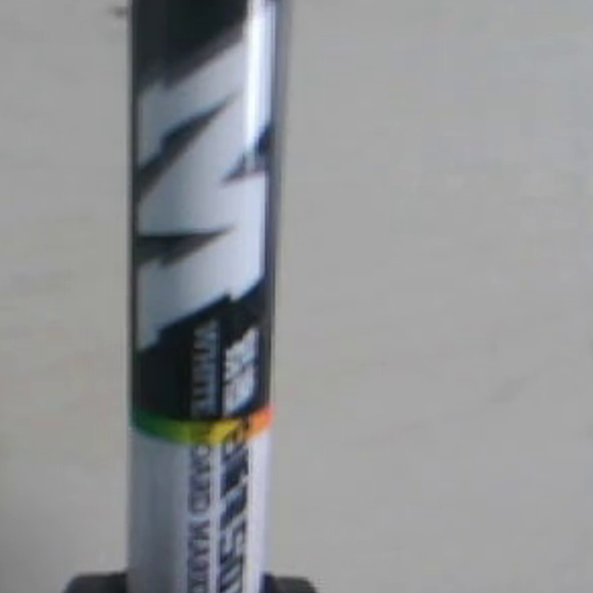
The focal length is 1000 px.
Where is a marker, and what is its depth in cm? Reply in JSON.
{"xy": [204, 1], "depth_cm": 8.2}
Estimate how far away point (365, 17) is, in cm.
12.4
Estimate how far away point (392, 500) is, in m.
0.14
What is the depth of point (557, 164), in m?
0.13
